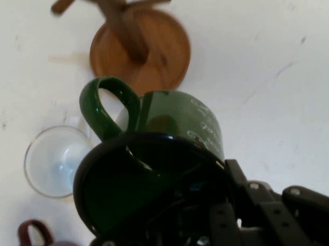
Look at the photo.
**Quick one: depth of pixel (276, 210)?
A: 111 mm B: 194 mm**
A

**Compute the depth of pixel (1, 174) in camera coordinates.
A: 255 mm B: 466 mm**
B

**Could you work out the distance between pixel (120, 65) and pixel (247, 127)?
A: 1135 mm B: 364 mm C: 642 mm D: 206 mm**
D

